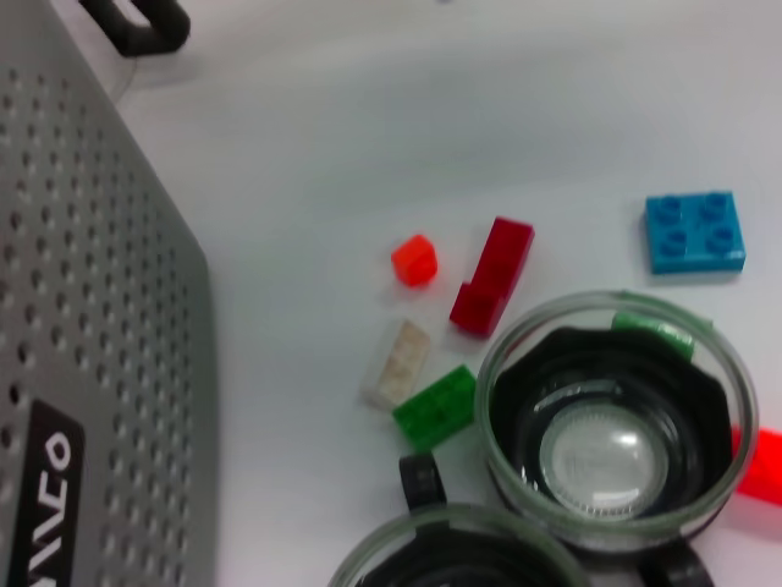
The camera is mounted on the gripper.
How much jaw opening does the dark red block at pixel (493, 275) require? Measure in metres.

0.017 m

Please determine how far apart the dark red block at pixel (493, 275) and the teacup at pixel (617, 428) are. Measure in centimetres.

7.3 cm

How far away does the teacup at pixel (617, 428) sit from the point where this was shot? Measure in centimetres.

25.4 cm

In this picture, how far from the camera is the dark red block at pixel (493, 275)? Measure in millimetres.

288 mm

